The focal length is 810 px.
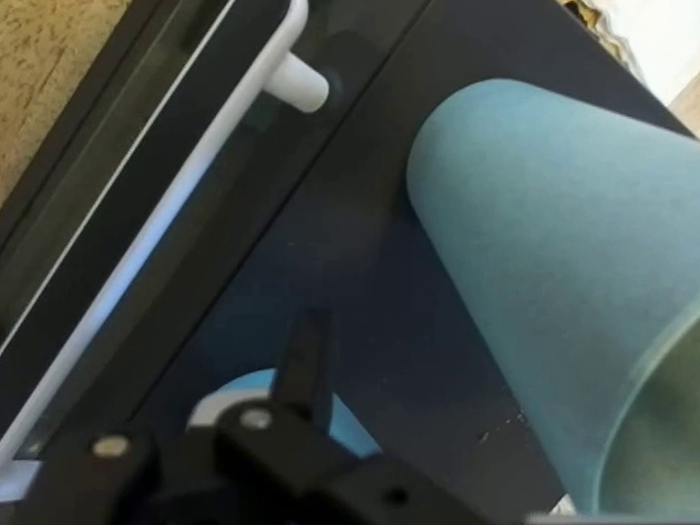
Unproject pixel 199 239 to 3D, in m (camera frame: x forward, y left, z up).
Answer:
(0.265, 0.048, 0.007)

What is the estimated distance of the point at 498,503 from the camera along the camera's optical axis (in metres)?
0.348

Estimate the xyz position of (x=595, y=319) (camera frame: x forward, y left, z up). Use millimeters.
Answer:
(150, -46, -11)

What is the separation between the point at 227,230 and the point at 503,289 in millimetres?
106

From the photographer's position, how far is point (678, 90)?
1.720 ft

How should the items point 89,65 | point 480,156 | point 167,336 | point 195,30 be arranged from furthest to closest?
point 89,65 > point 195,30 > point 167,336 > point 480,156

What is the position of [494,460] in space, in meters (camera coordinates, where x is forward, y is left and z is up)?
(0.334, -0.060, -0.081)

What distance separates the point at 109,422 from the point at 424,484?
198 mm

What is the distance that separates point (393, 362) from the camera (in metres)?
0.288

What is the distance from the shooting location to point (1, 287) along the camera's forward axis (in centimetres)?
36.9

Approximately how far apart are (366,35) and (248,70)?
0.045 m

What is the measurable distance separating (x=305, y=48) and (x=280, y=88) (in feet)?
0.098

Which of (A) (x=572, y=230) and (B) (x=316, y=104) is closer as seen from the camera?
(A) (x=572, y=230)

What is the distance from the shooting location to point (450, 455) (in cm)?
32.3

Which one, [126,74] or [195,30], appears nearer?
[195,30]

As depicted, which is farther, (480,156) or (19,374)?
(19,374)

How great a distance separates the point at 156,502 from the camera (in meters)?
0.109

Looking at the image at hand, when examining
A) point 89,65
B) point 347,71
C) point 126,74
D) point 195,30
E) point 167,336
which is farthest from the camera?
point 89,65

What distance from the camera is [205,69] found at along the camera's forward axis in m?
0.223

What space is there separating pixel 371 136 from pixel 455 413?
124 mm

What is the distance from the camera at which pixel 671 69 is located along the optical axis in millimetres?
515

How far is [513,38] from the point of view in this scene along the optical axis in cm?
24.3

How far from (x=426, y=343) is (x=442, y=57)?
10.4 cm
